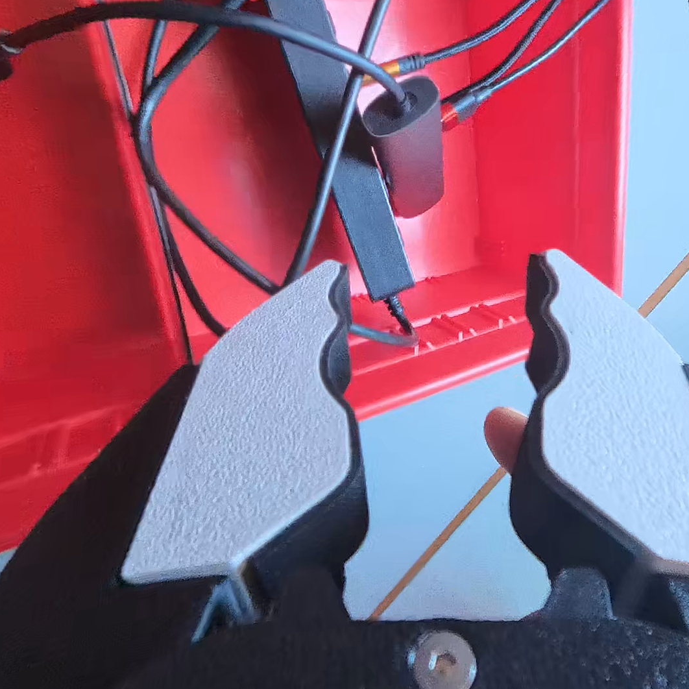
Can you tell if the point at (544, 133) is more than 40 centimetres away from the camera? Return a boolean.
false
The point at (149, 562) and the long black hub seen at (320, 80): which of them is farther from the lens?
It would be the long black hub seen at (320, 80).
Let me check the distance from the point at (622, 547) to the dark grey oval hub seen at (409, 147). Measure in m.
approx 0.174 metres
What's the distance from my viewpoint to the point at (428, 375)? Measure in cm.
Around 21.3 centimetres.
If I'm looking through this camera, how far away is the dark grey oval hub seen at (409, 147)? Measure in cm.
Somewhere near 20.0 centimetres.
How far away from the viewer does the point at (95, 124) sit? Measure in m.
Depth: 0.231 metres.
